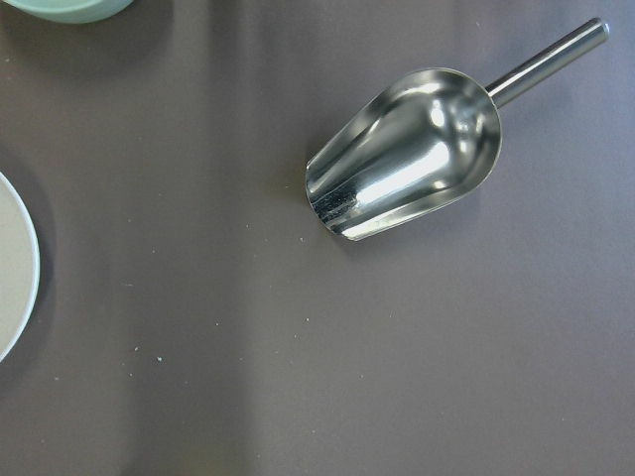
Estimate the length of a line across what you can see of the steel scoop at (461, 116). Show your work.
Real span: about 24.3 cm
Endpoints: (319, 215), (600, 21)
Span in pixels = sqrt((600 - 319)^2 + (215 - 21)^2) = 341 px
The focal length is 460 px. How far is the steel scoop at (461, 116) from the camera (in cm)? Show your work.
Depth = focal length * real span / span in pixels = 460 * 24.3 / 341 = 32.8 cm
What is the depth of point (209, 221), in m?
0.360
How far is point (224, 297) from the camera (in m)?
0.358
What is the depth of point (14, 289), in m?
0.348
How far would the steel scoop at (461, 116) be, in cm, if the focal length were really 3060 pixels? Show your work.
Depth = focal length * real span / span in pixels = 3060 * 24.3 / 341 = 218.1 cm
